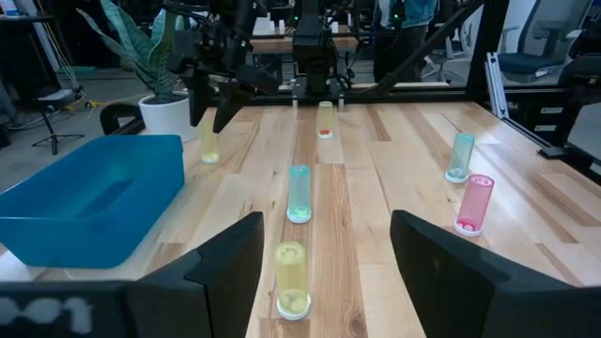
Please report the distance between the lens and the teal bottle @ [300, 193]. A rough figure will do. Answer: about 338 mm
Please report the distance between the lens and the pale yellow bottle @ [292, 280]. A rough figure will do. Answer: about 226 mm
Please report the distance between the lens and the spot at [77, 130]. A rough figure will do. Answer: about 3434 mm
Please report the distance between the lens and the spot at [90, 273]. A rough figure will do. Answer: about 292 mm
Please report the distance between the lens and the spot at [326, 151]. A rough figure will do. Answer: about 513 mm
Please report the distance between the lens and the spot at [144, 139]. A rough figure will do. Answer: about 415 mm
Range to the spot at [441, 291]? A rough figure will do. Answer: about 73 mm
